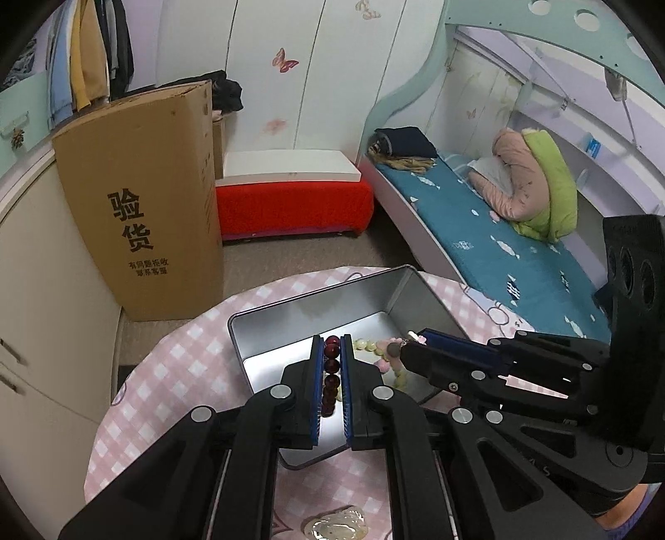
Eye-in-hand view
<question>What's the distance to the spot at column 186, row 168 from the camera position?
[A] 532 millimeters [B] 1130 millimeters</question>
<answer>[A]</answer>
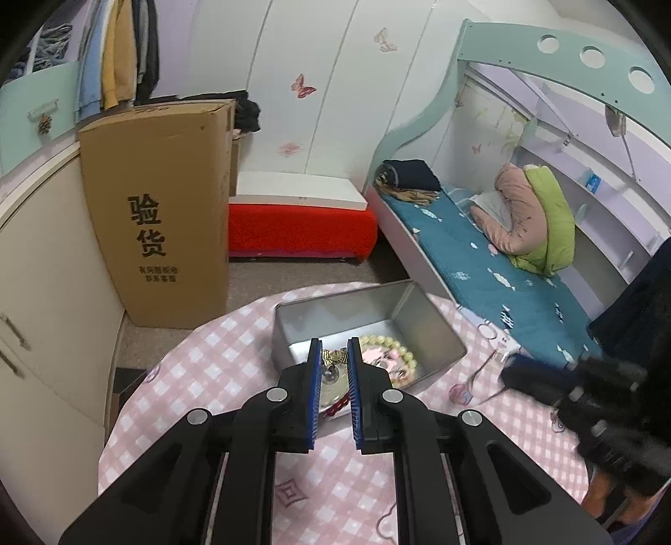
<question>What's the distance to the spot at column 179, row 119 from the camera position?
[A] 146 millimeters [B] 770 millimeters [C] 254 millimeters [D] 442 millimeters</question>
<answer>[D]</answer>
